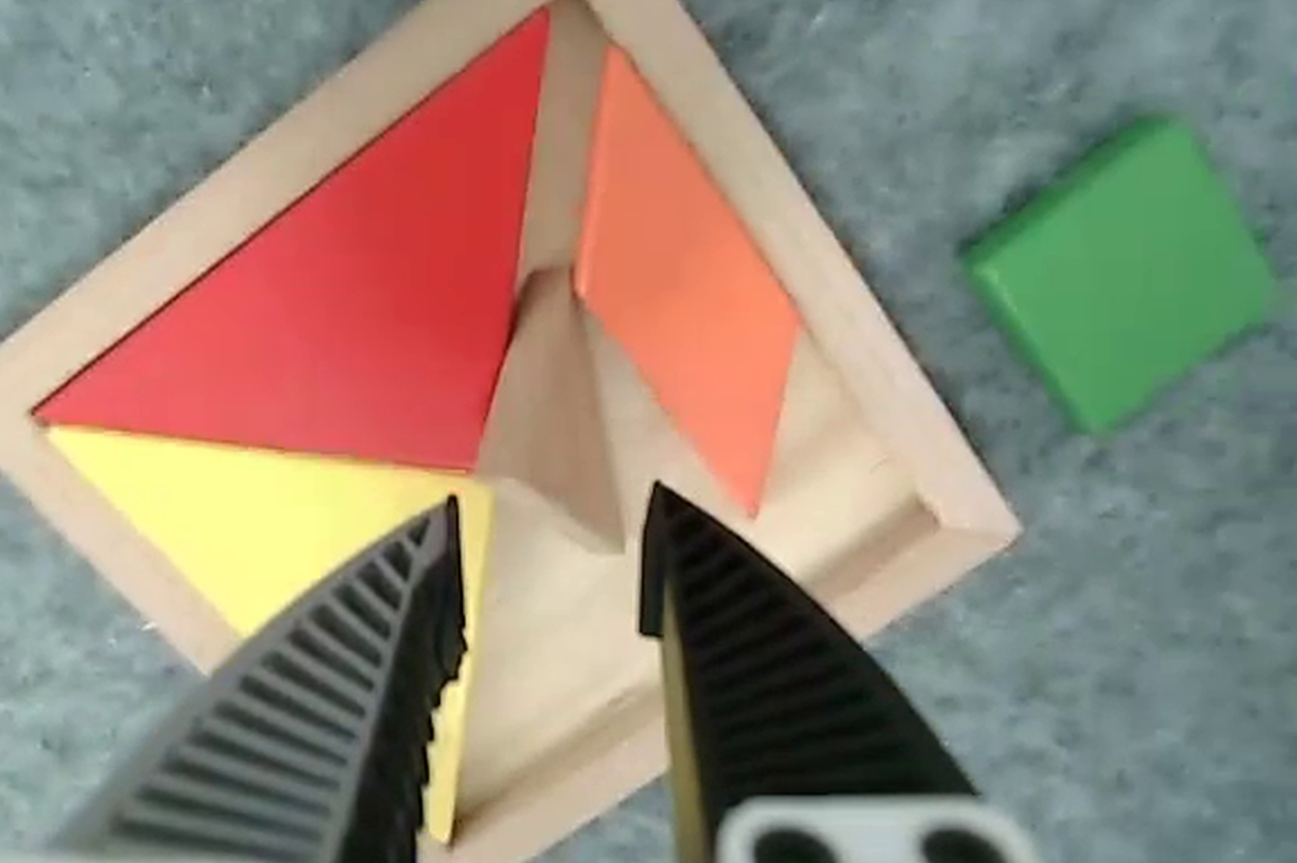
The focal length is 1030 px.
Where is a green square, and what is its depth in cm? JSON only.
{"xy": [1128, 263], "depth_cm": 15.0}
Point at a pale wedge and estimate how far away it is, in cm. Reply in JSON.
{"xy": [547, 410], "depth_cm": 14.1}
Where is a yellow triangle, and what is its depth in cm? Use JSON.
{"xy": [260, 520], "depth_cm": 15.6}
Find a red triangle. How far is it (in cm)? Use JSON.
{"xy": [351, 308], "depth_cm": 15.0}
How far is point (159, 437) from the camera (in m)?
0.15
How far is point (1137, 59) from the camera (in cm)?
15.0
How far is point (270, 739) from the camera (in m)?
0.09
